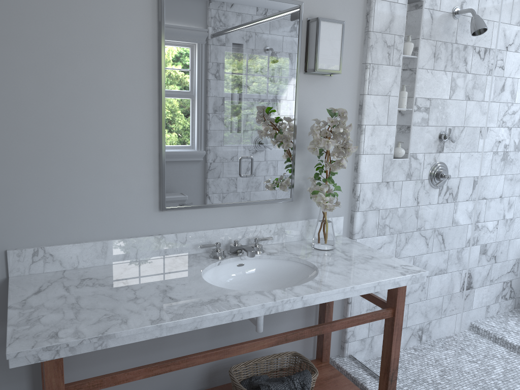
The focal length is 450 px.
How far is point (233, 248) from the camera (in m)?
2.126
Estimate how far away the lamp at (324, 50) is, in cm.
224.1
